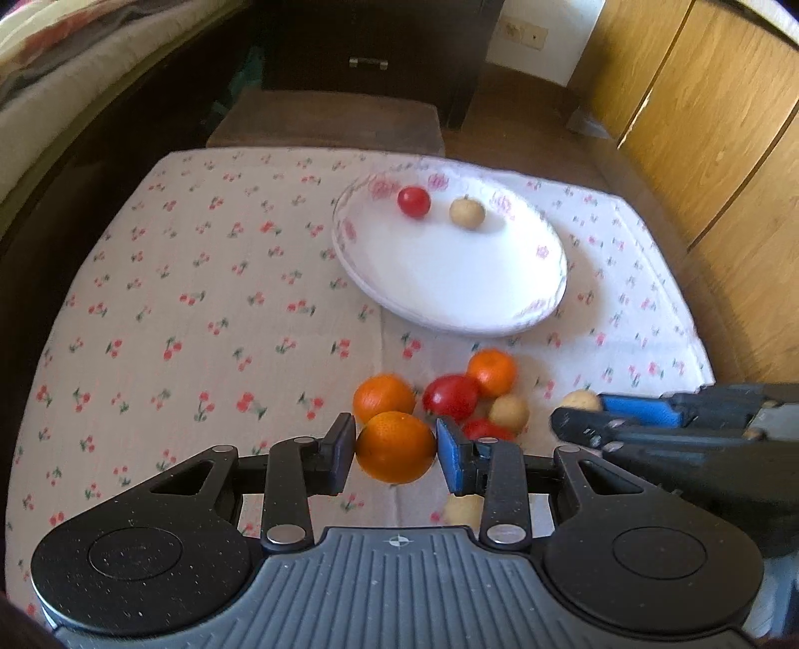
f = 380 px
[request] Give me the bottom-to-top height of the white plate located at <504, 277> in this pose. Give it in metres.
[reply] I'd say 0.04 m.
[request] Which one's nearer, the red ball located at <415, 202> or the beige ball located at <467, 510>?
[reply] The beige ball is nearer the lens.
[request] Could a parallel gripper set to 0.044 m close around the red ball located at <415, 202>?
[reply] yep
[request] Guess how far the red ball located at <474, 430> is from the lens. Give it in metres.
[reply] 0.21 m.
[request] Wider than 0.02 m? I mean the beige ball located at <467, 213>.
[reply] yep
